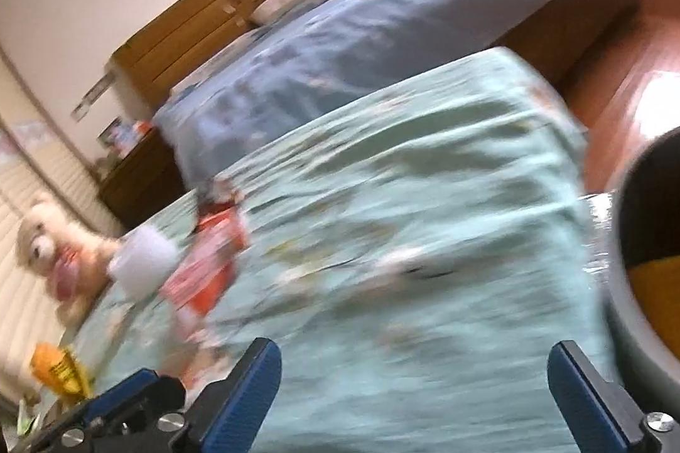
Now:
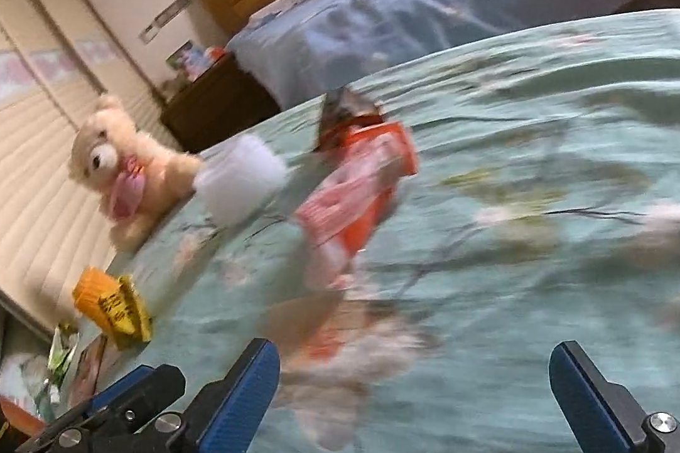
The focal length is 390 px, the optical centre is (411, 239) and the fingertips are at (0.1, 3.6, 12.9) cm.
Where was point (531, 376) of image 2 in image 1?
[292, 389]
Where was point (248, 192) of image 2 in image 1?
[149, 273]
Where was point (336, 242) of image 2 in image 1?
[188, 308]
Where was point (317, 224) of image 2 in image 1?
[174, 296]
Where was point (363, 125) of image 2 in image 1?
[213, 213]
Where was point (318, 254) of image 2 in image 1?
[177, 318]
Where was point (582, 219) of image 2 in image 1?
[341, 271]
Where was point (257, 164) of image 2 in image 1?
[153, 249]
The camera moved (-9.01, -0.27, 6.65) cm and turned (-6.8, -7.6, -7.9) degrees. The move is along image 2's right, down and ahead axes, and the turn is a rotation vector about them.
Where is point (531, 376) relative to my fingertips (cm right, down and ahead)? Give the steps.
Same point in image 1: (292, 389)
Lens distortion: too large to triangulate
Estimated depth ≈ 13.5 cm
Right of the camera ≈ 4.5 cm
Down from the camera ≈ 5.1 cm
From the fingertips = (right, down, depth) − fingertips = (4.5, 5.1, 13.5) − (0.1, 3.6, 12.9) = (4.4, 1.5, 0.6) cm
If I closed now, would that point be between the fingertips? maybe
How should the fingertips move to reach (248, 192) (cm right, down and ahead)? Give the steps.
Same point in image 1: (149, 273)
Lens distortion: too large to triangulate
Estimated depth ≈ 31.1 cm
Right of the camera ≈ -13.9 cm
Down from the camera ≈ -4.0 cm
From the fingertips = (right, down, depth) − fingertips = (-13.9, -4.0, 31.1) − (0.1, 3.6, 12.9) = (-14.0, -7.6, 18.2) cm
If I closed now, would that point be between the fingertips? no
